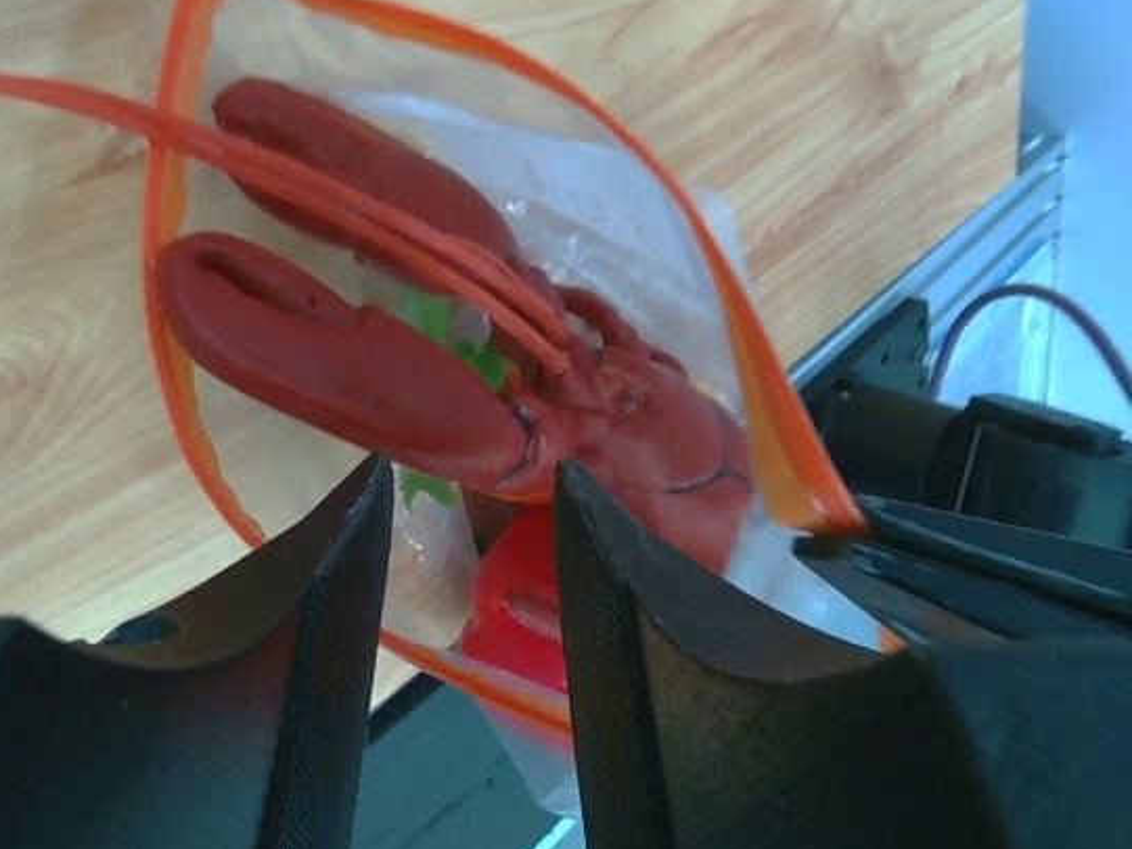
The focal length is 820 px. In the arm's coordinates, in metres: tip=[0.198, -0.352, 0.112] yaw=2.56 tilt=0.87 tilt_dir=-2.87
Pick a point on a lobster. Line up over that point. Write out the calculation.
Lobster: at (237, 337)
Where the gripper would land: (470, 477)
Offset right in the image ≈ -0.031 m
Offset up in the image ≈ 0.026 m
Image right, in the arm's axes = (cos(yaw), sin(yaw)) = (cos(2.56), sin(2.56)) = (-0.836, 0.549)
Image up, in the arm's axes = (-sin(yaw), cos(yaw)) = (-0.549, -0.836)
Move = offset right × image right + offset up × image up = -0.031 × (-0.836, 0.549) + 0.026 × (-0.549, -0.836) = (0.012, -0.039) m
Target = tip + move = (0.198, -0.352) + (0.012, -0.039) = (0.210, -0.391) m
Length of the move = √(0.012² + (-0.039)²) = 0.041 m
Lined up before the move (within 0.02 m)? 0.041 ≥ 0.02, so no
